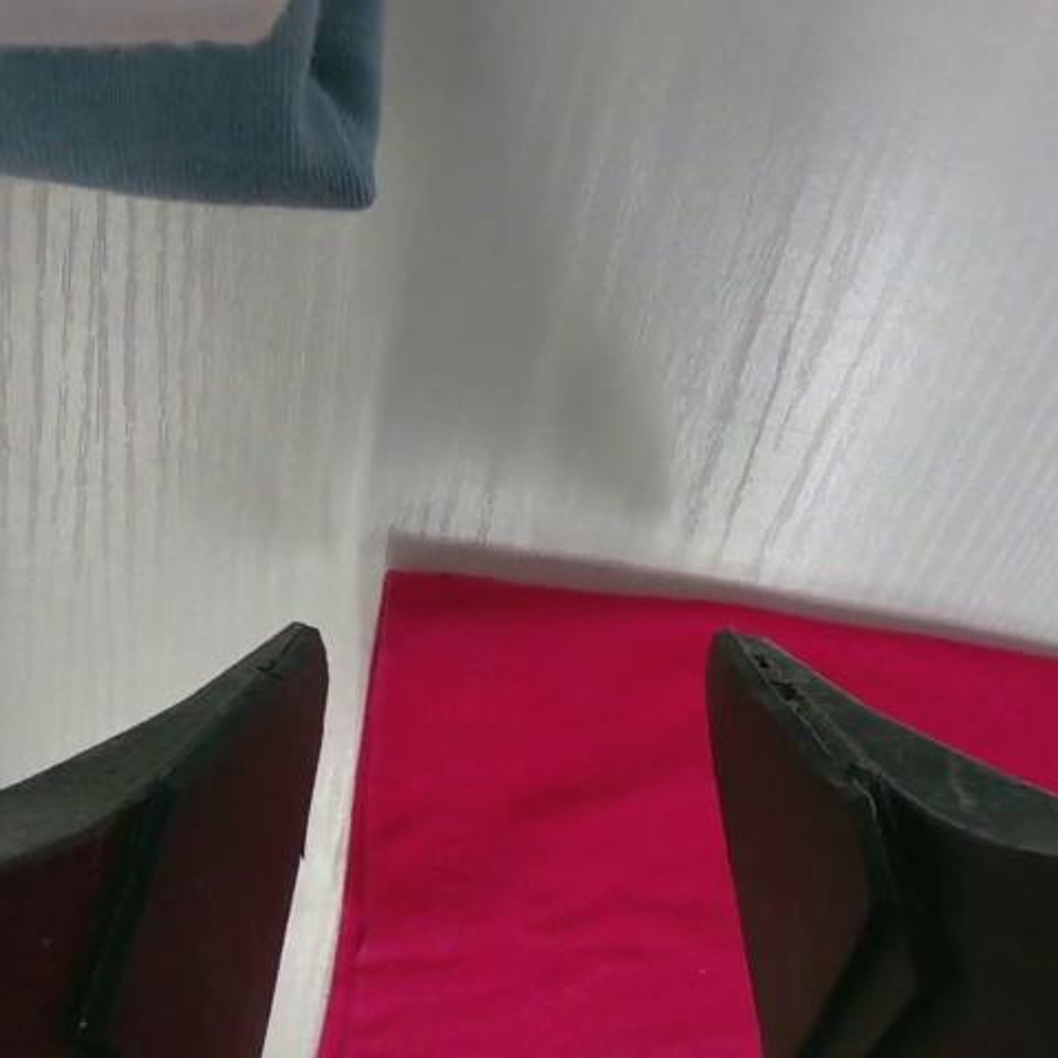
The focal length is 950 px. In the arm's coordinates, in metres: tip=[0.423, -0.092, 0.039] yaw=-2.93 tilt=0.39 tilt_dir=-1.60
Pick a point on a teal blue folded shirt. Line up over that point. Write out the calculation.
Teal blue folded shirt: pixel (54, 109)
Going straight down, the gripper lands at: (515, 571)
Error right in the image ≈ -0.044 m
Error up in the image ≈ 0.080 m
Image right, in the arm's axes = (cos(yaw), sin(yaw)) = (cos(-2.93), sin(-2.93)) = (-0.978, -0.210)
Image up, in the arm's axes = (-sin(yaw), cos(yaw)) = (0.210, -0.978)
Move = error right × image right + error up × image up = -0.044 × (-0.978, -0.210) + 0.080 × (0.210, -0.978) = (0.060, -0.069) m
Target = tip + move = (0.423, -0.092) + (0.060, -0.069) = (0.483, -0.161) m
Distance to move = √(0.060² + (-0.069)²) = 0.091 m
Lined up before the move (within 0.02 m)? 0.091 ≥ 0.02, so no
